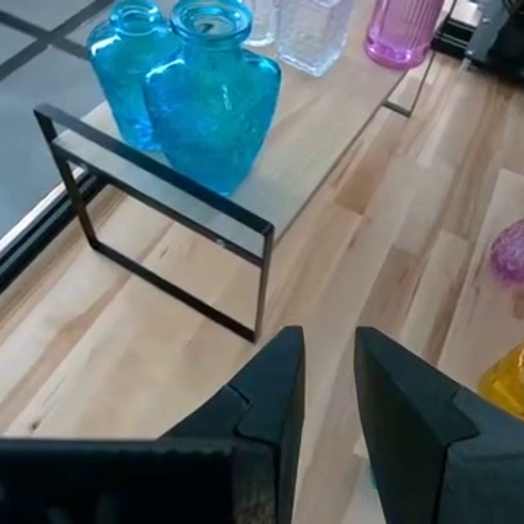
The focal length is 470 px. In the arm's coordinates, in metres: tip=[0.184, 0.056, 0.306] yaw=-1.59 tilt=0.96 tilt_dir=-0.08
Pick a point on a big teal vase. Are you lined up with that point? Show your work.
Big teal vase: pixel (213, 88)
Going straight down, the gripper lands at: (272, 518)
Error right in the picture: about -0.052 m
Error up in the picture: about 0.195 m
Picture right, in the arm's axes = (cos(yaw), sin(yaw)) = (cos(-1.59), sin(-1.59)) = (-0.019, -1.000)
Picture up, in the arm's axes = (-sin(yaw), cos(yaw)) = (1.000, -0.019)
Move = error right * picture right + error up * picture up = -0.052 * (-0.019, -1.000) + 0.195 * (1.000, -0.019) = (0.196, 0.048) m
New position = tip + move = (0.184, 0.056) + (0.196, 0.048) = (0.380, 0.104) m
Distance to move = sqrt(0.196^2 + 0.048^2) = 0.202 m
Lined up (within 0.02 m)? 0.202 >= 0.02, so no
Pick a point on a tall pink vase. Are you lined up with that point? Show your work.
Tall pink vase: pixel (401, 29)
Going straight down, the gripper lands at: (272, 518)
Error right in the picture: about 0.101 m
Error up in the picture: about 0.383 m
Picture right, in the arm's axes = (cos(yaw), sin(yaw)) = (cos(-1.59), sin(-1.59)) = (-0.019, -1.000)
Picture up, in the arm's axes = (-sin(yaw), cos(yaw)) = (1.000, -0.019)
Move = error right * picture right + error up * picture up = 0.101 * (-0.019, -1.000) + 0.383 * (1.000, -0.019) = (0.381, -0.108) m
New position = tip + move = (0.184, 0.056) + (0.381, -0.108) = (0.565, -0.052) m
Distance to move = sqrt(0.381^2 + (-0.108)^2) = 0.396 m
Lined up (within 0.02 m)? 0.396 >= 0.02, so no
